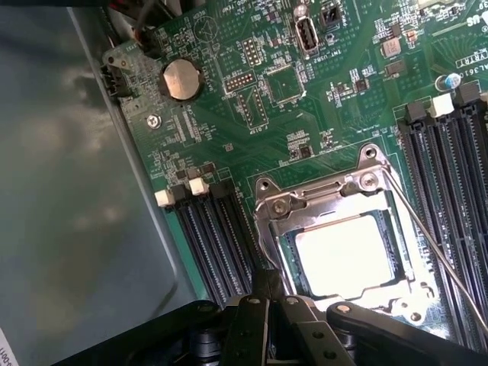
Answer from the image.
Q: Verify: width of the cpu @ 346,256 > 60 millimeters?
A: no
